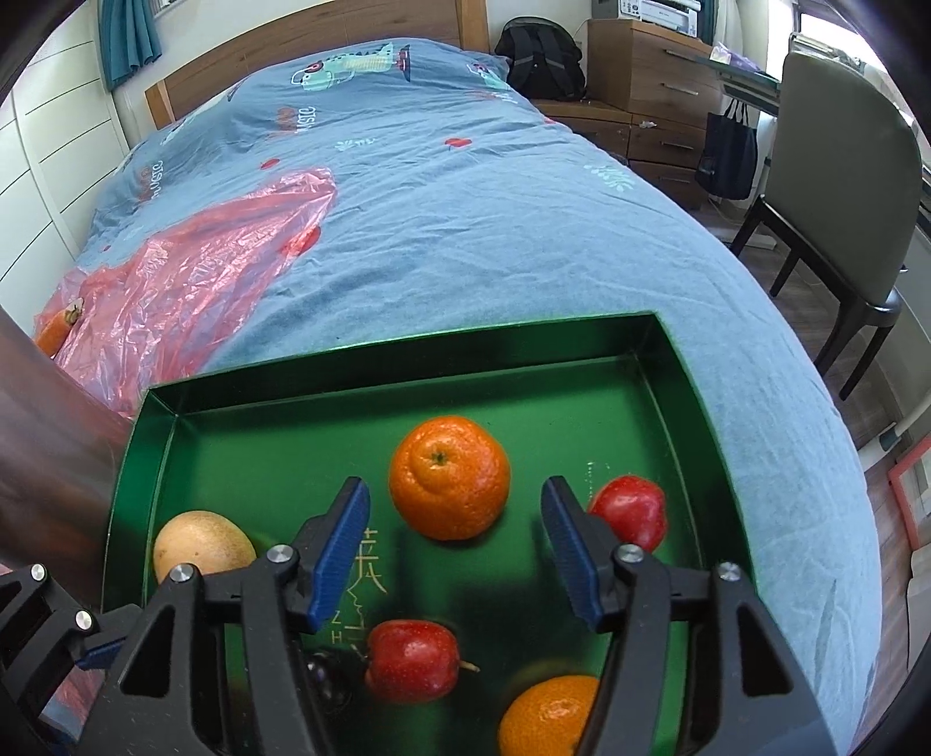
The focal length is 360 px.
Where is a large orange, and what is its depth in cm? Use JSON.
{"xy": [450, 477], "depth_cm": 11.2}
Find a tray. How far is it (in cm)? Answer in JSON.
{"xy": [524, 338], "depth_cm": 16.1}
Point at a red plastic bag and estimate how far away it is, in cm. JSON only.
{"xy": [192, 274], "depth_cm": 28.0}
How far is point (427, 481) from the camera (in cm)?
11.3
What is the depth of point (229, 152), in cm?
64.7
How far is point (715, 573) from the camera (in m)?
0.061
